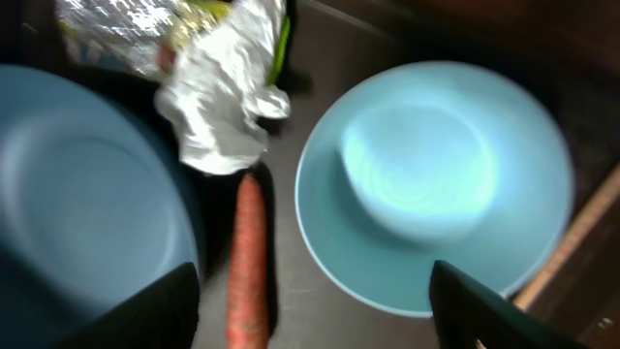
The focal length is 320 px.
- Left or right: which way does the white tissue travel to reach the small light blue bowl at (x=436, y=170) in this shot?
a) right
b) left
- a
- in the photo, does the small light blue bowl at (x=436, y=170) have to go down or up to get to the white tissue?
a) up
b) down
- a
